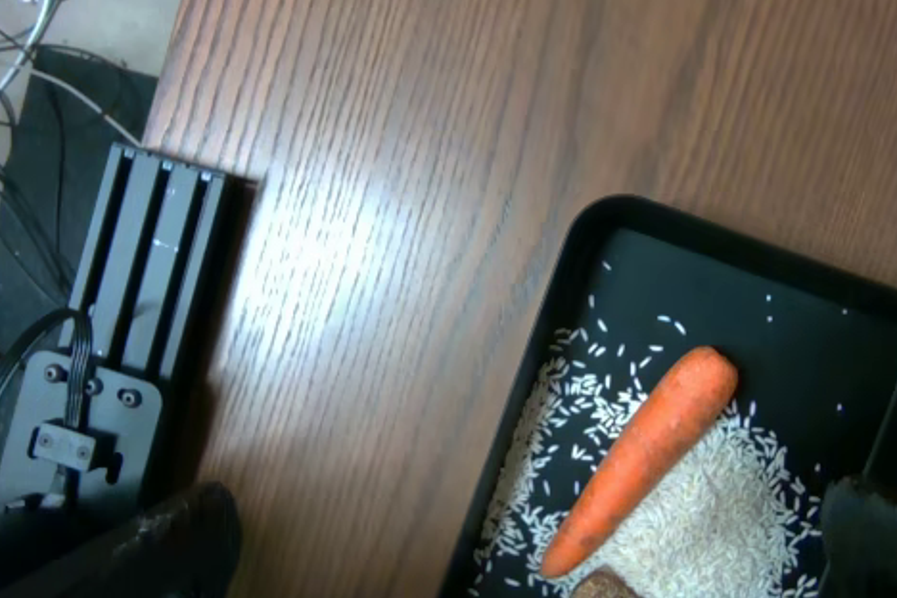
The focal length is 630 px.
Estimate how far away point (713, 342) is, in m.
0.301
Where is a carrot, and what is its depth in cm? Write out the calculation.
Location: (669, 424)
Edge pixels: (551, 575), (722, 357)
Apparent size = sqrt((722 - 551)**2 + (575 - 357)**2) = 277 px
Physical size ~ 13.4 cm
Distance from the camera = focal length * physical size / apparent size = 630 * 13.4 / 277 = 30.5 cm
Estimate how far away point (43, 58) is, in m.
1.115
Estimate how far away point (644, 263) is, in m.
0.301
